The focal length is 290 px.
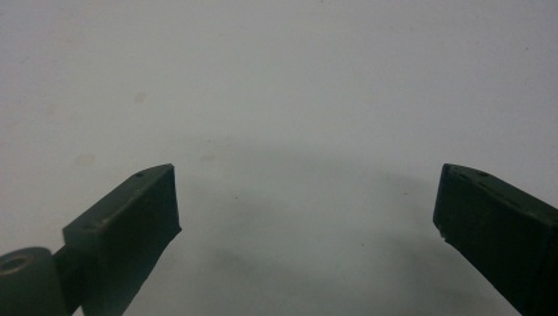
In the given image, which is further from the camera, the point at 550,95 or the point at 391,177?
the point at 550,95

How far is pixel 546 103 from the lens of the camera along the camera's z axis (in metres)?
0.14

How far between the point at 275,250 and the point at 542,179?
0.371 feet

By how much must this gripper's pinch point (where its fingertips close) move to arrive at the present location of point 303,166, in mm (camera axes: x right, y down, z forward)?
(2, -3, 13)

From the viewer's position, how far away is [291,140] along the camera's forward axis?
134 mm

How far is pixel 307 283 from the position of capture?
9.9 cm

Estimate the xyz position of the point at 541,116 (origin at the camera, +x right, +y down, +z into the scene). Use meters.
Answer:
(0.125, -0.020, 0.135)

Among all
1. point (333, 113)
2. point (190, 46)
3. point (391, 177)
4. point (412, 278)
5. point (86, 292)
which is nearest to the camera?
point (86, 292)

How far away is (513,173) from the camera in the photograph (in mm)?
119

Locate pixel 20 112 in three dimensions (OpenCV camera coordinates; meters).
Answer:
(-0.138, -0.024, 0.152)

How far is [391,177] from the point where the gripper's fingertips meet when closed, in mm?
40

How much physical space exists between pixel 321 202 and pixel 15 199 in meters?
0.13

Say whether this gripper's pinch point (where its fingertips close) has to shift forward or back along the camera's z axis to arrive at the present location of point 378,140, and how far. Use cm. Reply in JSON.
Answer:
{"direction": "forward", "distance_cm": 1.9}

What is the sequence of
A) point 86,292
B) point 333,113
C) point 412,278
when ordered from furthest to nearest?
point 333,113 → point 412,278 → point 86,292

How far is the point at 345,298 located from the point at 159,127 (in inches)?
4.42

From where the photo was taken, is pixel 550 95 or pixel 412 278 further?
pixel 550 95

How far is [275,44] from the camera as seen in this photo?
17.5cm

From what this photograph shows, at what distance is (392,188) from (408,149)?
2.3 cm

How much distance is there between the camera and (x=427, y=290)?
9.6 cm

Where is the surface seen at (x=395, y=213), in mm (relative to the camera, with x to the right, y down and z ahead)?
(46, 22, 111)

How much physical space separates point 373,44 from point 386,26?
2.1 centimetres

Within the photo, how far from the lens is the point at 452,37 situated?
0.561 feet

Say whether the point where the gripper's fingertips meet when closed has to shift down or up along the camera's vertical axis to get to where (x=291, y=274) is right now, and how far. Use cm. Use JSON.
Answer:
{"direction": "down", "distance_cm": 3.5}

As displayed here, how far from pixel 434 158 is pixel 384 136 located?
0.02 metres

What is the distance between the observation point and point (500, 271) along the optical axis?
0.219 ft

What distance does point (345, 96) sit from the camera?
147mm

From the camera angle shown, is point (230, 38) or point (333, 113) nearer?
point (333, 113)
